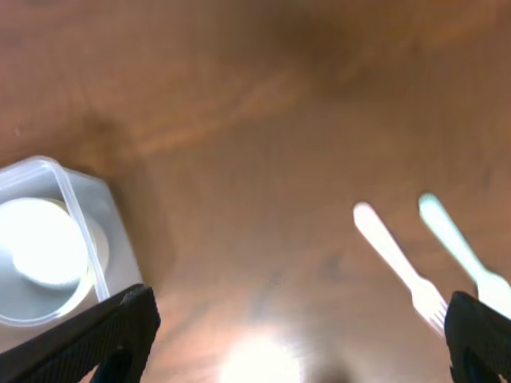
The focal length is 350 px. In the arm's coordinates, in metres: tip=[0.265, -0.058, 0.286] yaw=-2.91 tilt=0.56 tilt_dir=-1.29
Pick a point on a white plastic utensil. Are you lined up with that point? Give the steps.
White plastic utensil: pixel (496, 293)
Going straight down, the gripper lands at: (305, 254)
Offset right in the picture ~ 0.211 m
Offset up in the picture ~ -0.041 m
Picture right, in the arm's axes = (cos(yaw), sin(yaw)) = (cos(-2.91), sin(-2.91)) = (-0.973, -0.230)
Picture up, in the arm's axes = (-sin(yaw), cos(yaw)) = (0.230, -0.973)
Move = offset right * picture right + offset up * picture up = 0.211 * (-0.973, -0.230) + (-0.041) * (0.230, -0.973) = (-0.215, -0.009) m
Goal = tip + move = (0.265, -0.058) + (-0.215, -0.009) = (0.050, -0.067) m
Distance to move = sqrt((-0.215)**2 + (-0.009)**2) = 0.215 m
Lined up (within 0.02 m)? 0.215 >= 0.02, so no
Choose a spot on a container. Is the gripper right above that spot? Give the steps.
Container: pixel (35, 179)
Going straight down, the gripper lands at: (305, 254)
Offset right in the picture ~ -0.259 m
Offset up in the picture ~ 0.072 m
Picture right, in the arm's axes = (cos(yaw), sin(yaw)) = (cos(-2.91), sin(-2.91)) = (-0.973, -0.230)
Picture up, in the arm's axes = (-sin(yaw), cos(yaw)) = (0.230, -0.973)
Move = offset right * picture right + offset up * picture up = -0.259 * (-0.973, -0.230) + 0.072 * (0.230, -0.973) = (0.269, -0.010) m
Goal = tip + move = (0.265, -0.058) + (0.269, -0.010) = (0.534, -0.068) m
Distance to move = sqrt(0.269**2 + (-0.010)**2) = 0.269 m
Lined up (within 0.02 m)? 0.269 >= 0.02, so no
